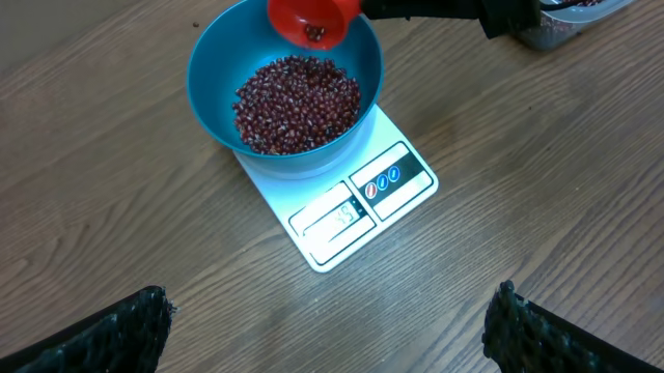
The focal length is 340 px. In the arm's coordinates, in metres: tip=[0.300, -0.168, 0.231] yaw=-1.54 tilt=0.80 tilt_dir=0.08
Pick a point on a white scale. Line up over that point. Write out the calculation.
White scale: at (337, 202)
Spot straight below the gripper: (343, 306)
Gap right in the picture ≈ -0.005 m
Gap up in the picture ≈ 0.096 m
Picture right, in the arm's axes = (cos(yaw), sin(yaw)) = (cos(-1.54), sin(-1.54)) = (0.031, -1.000)
Picture up, in the arm's axes = (-sin(yaw), cos(yaw)) = (1.000, 0.031)
Move = gap right × picture right + gap up × picture up = -0.005 × (0.031, -1.000) + 0.096 × (1.000, 0.031) = (0.096, 0.008) m
Goal = tip + move = (0.300, -0.168) + (0.096, 0.008) = (0.396, -0.160) m
Length of the move = √(0.096² + 0.008²) = 0.096 m
Already lined up (within 0.02 m)? 0.096 ≥ 0.02, so no
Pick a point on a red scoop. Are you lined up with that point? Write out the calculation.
Red scoop: at (328, 15)
Spot straight below the gripper: (343, 306)
Gap right in the picture ≈ -0.009 m
Gap up in the picture ≈ 0.220 m
Picture right, in the arm's axes = (cos(yaw), sin(yaw)) = (cos(-1.54), sin(-1.54)) = (0.031, -1.000)
Picture up, in the arm's axes = (-sin(yaw), cos(yaw)) = (1.000, 0.031)
Move = gap right × picture right + gap up × picture up = -0.009 × (0.031, -1.000) + 0.220 × (1.000, 0.031) = (0.220, 0.016) m
Goal = tip + move = (0.300, -0.168) + (0.220, 0.016) = (0.520, -0.152) m
Length of the move = √(0.220² + 0.016²) = 0.221 m
Lined up (within 0.02 m)? 0.221 ≥ 0.02, so no
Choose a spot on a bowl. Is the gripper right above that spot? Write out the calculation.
Bowl: at (241, 45)
Spot straight below the gripper: (343, 306)
Gap right in the picture ≈ -0.099 m
Gap up in the picture ≈ 0.242 m
Picture right, in the arm's axes = (cos(yaw), sin(yaw)) = (cos(-1.54), sin(-1.54)) = (0.031, -1.000)
Picture up, in the arm's axes = (-sin(yaw), cos(yaw)) = (1.000, 0.031)
Move = gap right × picture right + gap up × picture up = -0.099 × (0.031, -1.000) + 0.242 × (1.000, 0.031) = (0.239, 0.107) m
Goal = tip + move = (0.300, -0.168) + (0.239, 0.107) = (0.539, -0.061) m
Length of the move = √(0.239² + 0.107²) = 0.262 m
Lined up (within 0.02 m)? 0.262 ≥ 0.02, so no
